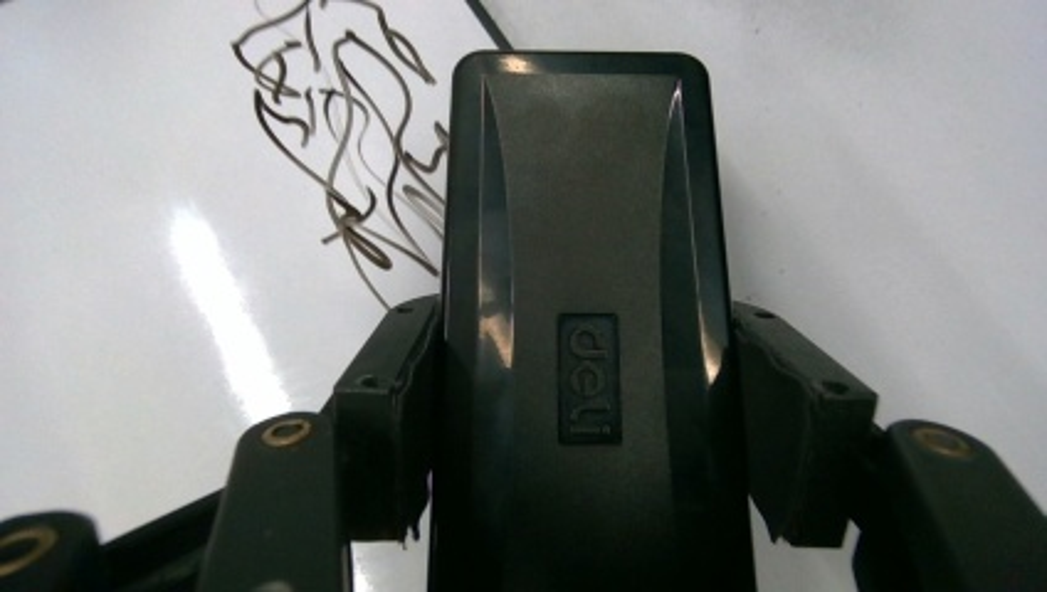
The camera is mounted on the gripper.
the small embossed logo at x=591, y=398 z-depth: 2.9 in.
